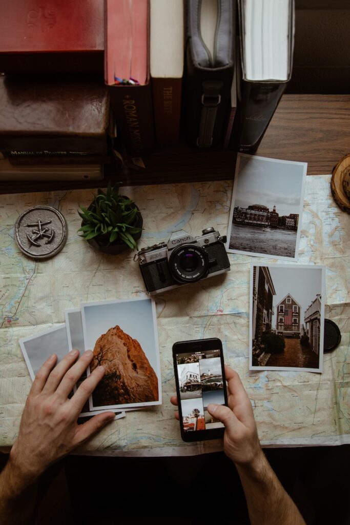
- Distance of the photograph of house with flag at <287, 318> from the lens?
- About 29.9 in.
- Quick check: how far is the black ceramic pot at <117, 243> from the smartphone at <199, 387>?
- Roughly 10.2 in.
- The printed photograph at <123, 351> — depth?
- Looks like 29.5 in.
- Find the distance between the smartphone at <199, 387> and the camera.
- The smartphone at <199, 387> sits about 27.8 in away.
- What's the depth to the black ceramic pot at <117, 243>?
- Maybe 28.8 in.
